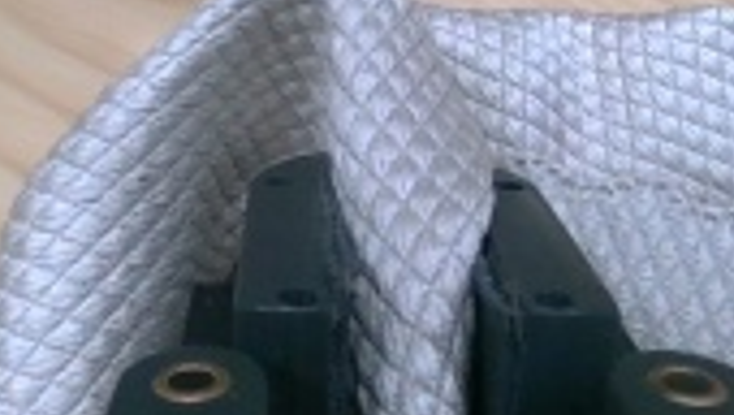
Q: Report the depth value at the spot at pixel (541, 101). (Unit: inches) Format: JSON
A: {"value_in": 5}
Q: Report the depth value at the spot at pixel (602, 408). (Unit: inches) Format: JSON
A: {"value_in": 3}
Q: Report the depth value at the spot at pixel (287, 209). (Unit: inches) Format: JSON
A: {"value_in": 4}
